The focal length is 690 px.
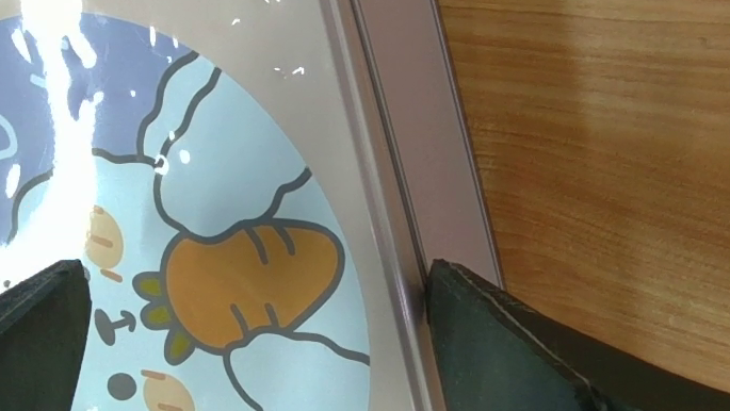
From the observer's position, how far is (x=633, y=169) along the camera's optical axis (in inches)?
6.92

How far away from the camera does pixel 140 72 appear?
0.507 feet

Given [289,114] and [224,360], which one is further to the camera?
[224,360]

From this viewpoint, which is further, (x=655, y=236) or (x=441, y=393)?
(x=655, y=236)

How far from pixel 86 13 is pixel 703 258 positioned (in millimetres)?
156

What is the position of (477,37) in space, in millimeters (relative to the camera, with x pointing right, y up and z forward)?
(29, 45, 190)

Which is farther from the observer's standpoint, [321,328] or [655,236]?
[655,236]

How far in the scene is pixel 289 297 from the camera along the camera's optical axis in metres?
0.16

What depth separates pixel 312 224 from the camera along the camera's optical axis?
149mm

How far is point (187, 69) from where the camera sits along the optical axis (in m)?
0.15

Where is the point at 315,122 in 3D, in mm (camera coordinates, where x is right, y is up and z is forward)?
(-11, 17, 144)

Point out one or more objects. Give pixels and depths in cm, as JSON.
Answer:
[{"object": "rabbit-print lid", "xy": [115, 136], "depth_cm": 16.0}]

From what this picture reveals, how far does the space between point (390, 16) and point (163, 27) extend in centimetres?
5.1

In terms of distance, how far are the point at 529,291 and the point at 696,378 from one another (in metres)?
0.04

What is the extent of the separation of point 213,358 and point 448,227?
2.59 inches

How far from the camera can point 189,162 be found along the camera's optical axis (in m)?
0.16

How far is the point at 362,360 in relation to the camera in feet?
0.50

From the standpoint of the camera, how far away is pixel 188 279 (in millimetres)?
165
